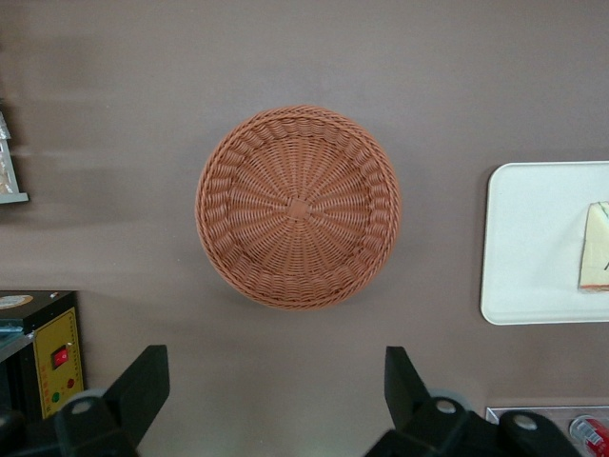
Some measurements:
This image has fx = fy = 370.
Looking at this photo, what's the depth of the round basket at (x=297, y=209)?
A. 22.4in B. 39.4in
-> A
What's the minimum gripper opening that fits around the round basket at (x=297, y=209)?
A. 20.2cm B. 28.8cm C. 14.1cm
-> B
